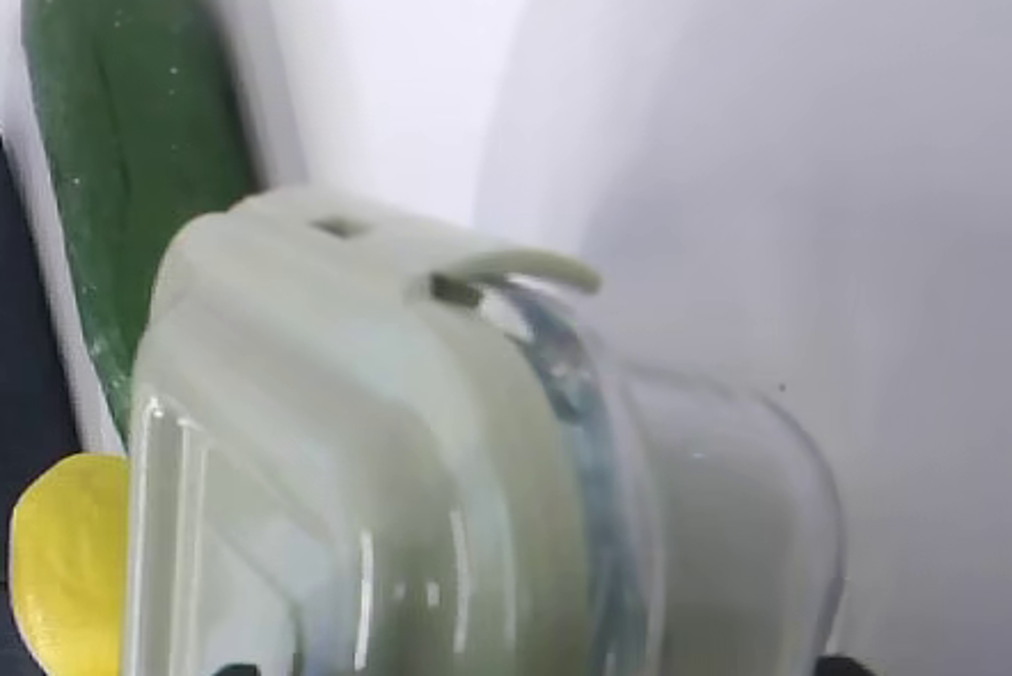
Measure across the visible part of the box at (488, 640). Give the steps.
Actual size ≈ 9.3 cm
Endpoints: (127, 640), (825, 640)
Size in pixels = 825 - 127 = 698 px
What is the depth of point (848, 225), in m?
0.132
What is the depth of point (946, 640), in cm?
12.4
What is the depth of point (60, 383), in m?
0.424
